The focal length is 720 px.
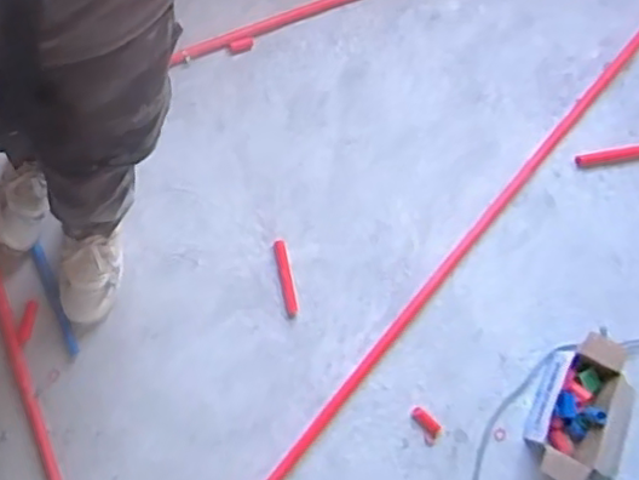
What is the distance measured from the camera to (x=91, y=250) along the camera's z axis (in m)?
1.25

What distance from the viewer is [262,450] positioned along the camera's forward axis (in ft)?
4.56

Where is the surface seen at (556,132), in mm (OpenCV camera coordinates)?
(461, -227, 1642)

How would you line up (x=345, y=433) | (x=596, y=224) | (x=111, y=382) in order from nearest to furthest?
1. (x=111, y=382)
2. (x=345, y=433)
3. (x=596, y=224)

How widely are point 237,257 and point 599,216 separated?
752mm

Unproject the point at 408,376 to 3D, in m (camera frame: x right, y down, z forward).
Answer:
(0.153, 0.258, 1.517)

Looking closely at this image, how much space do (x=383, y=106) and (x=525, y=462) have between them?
2.377 feet

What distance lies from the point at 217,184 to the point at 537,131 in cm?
67.2

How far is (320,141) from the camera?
1527mm

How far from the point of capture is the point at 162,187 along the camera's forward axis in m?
1.40

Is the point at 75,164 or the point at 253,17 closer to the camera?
the point at 75,164

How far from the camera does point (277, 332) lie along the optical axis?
1.44 metres

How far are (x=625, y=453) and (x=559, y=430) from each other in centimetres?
11.8

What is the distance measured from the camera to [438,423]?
1.51 metres

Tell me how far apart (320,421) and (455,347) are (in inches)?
12.17

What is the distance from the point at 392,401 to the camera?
149.8 cm

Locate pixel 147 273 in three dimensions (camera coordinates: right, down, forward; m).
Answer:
(-0.334, 0.066, 1.375)

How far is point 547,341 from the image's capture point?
1574 mm

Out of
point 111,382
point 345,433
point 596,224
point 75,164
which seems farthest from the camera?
point 596,224

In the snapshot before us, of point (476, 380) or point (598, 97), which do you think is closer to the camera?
point (476, 380)

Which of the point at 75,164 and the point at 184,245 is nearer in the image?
the point at 75,164

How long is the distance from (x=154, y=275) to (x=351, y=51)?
629 millimetres

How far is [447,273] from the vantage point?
1.57 metres
